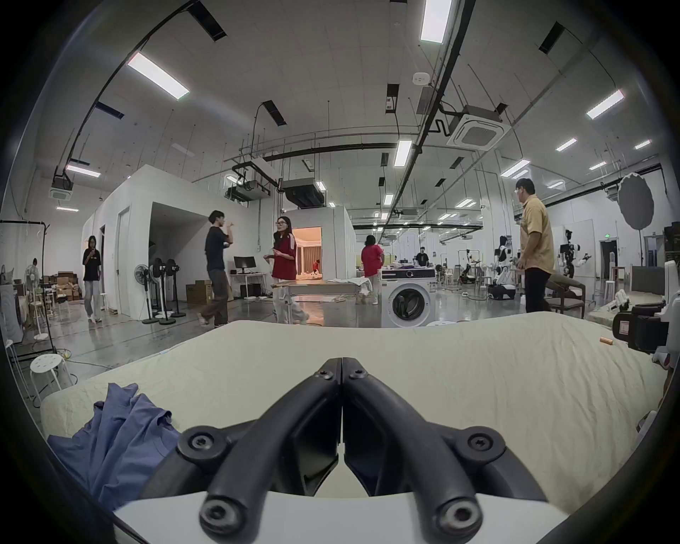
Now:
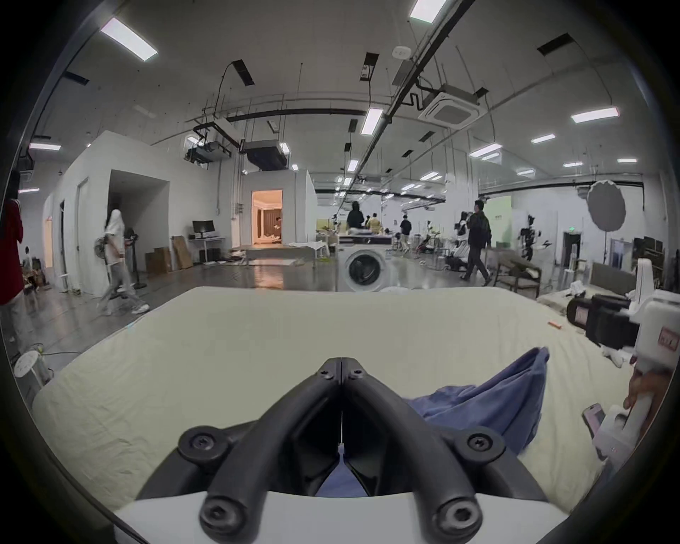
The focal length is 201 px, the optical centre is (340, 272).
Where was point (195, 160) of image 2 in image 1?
[235, 198]
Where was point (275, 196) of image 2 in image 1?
[314, 233]
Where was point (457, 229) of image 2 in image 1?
[497, 255]
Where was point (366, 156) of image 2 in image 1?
[400, 189]
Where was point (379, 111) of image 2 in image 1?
[409, 141]
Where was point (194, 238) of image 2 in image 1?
[236, 273]
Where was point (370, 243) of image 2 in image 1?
[413, 276]
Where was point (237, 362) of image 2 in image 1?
[274, 400]
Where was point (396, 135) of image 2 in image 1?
[427, 165]
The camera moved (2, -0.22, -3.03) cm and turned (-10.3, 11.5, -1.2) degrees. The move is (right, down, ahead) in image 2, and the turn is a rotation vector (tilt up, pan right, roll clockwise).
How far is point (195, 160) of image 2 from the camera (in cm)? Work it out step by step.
In image 1: (235, 198)
Lens distortion: too large to triangulate
Depth ≈ 454.6 cm
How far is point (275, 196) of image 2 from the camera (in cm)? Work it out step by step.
In image 1: (314, 233)
Lens distortion: too large to triangulate
Depth ≈ 673.1 cm
